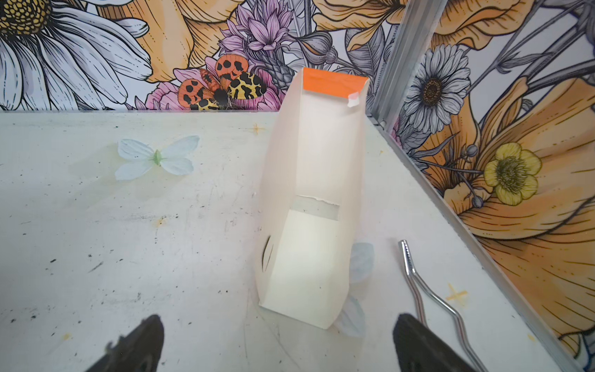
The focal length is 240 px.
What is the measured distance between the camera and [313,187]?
259mm

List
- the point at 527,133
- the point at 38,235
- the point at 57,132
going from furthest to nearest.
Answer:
the point at 57,132
the point at 527,133
the point at 38,235

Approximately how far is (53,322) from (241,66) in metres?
0.377

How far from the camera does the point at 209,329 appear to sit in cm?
16.7

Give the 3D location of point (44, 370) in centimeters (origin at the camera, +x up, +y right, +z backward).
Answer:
(-11.1, -16.4, -13.5)

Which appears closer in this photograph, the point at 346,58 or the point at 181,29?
the point at 181,29

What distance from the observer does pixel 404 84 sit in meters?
0.443

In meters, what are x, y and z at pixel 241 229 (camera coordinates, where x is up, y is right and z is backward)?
(-0.042, -0.057, -0.231)

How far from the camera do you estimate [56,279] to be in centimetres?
17.4

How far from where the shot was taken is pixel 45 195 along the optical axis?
22.8cm

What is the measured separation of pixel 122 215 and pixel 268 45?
0.315 meters

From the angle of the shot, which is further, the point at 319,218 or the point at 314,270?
the point at 319,218

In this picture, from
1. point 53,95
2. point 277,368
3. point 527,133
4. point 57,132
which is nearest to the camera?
point 277,368

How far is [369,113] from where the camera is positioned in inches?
19.13

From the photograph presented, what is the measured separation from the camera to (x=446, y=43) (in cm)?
36.6

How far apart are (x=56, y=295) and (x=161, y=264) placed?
76 millimetres

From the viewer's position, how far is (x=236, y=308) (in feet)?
0.589

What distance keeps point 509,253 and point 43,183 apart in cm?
53.6

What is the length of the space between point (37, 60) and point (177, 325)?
1.414 ft

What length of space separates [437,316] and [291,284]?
4.80 inches

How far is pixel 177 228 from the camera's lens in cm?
22.2

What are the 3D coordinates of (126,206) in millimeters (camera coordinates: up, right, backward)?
(-20, -181, -233)
